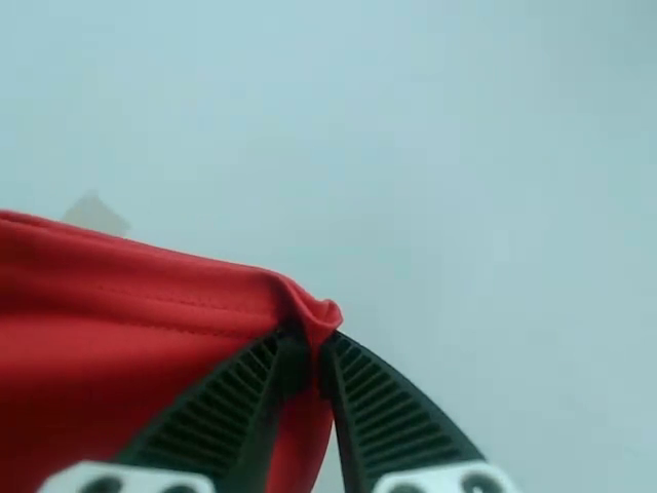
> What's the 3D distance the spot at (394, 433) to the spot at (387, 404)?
about 0.3 in
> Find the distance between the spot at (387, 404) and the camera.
about 3.8 in
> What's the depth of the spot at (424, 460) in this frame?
about 3.2 in
